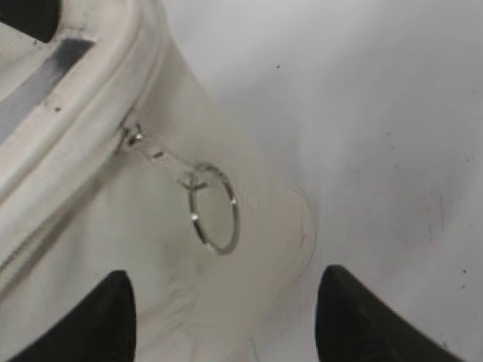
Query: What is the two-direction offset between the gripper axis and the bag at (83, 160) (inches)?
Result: To line the gripper up with the bag at (83, 160) in its own frame, it should move 1.3 inches to the left and 1.5 inches up.
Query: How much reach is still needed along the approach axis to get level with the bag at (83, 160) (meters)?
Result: The approach-axis offset between the TCP and the bag at (83, 160) is 0.007 meters.
